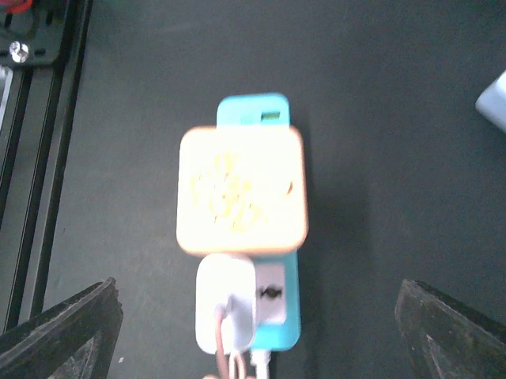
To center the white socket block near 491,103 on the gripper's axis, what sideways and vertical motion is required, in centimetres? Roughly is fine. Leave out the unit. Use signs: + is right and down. [16, -3]
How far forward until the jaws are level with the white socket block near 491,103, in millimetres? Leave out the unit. 145
